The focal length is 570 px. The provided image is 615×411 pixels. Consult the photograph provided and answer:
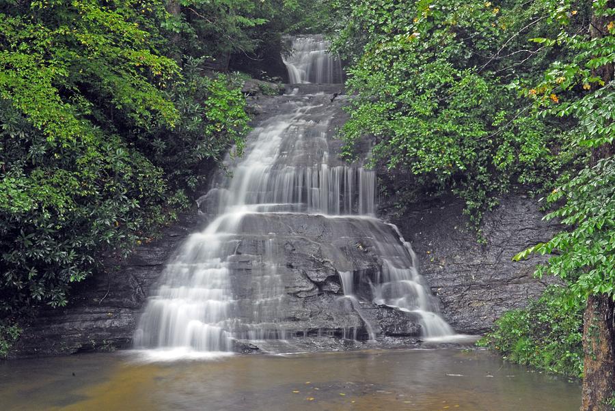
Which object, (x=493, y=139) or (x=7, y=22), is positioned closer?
(x=7, y=22)

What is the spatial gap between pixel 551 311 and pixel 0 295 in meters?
10.8

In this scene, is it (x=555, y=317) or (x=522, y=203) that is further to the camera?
(x=522, y=203)

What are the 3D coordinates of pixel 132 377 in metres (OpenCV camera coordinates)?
(-2.93, 2.89, 9.61)

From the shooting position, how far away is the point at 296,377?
9430 millimetres

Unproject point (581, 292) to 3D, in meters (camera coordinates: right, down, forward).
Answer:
(2.60, 0.82, 5.42)

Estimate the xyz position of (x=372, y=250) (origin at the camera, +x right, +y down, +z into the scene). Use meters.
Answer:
(1.64, 1.13, 14.40)

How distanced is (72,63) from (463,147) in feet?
31.7

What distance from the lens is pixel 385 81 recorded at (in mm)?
15766

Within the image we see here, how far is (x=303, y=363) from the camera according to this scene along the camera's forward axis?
10383 mm

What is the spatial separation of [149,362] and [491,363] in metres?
6.26

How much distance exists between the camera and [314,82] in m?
27.5

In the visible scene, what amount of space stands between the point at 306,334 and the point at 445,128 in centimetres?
597

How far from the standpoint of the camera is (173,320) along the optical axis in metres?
12.2

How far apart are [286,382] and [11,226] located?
19.6 ft

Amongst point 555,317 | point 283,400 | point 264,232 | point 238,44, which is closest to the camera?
point 283,400

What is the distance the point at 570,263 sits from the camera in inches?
207

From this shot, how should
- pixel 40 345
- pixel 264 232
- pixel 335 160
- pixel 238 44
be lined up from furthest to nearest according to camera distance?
1. pixel 238 44
2. pixel 335 160
3. pixel 264 232
4. pixel 40 345

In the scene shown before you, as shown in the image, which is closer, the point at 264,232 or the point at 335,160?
the point at 264,232

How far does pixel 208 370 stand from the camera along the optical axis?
32.9ft

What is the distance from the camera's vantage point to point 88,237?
39.1 ft

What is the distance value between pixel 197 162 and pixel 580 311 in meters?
10.8

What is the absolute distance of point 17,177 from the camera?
36.0 ft
